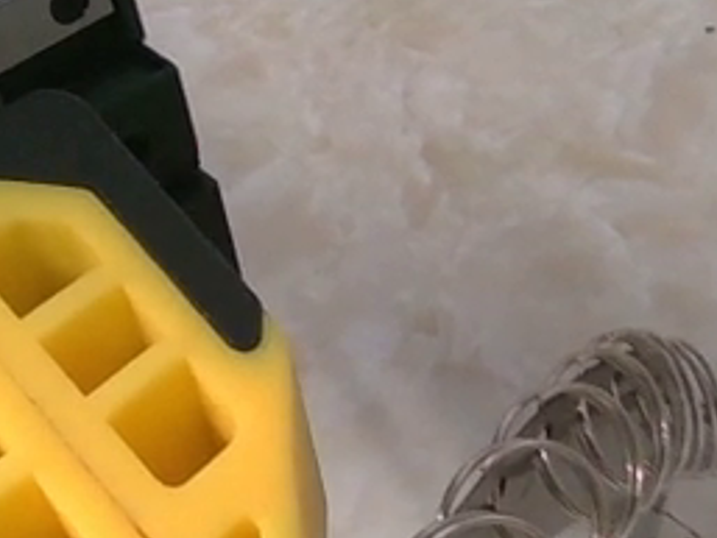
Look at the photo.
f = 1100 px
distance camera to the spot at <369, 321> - 406 millimetres
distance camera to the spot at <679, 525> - 316 millimetres
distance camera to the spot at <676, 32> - 470 millimetres
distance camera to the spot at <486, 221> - 424 millimetres
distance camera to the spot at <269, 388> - 112 millimetres
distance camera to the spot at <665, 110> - 439 millimetres
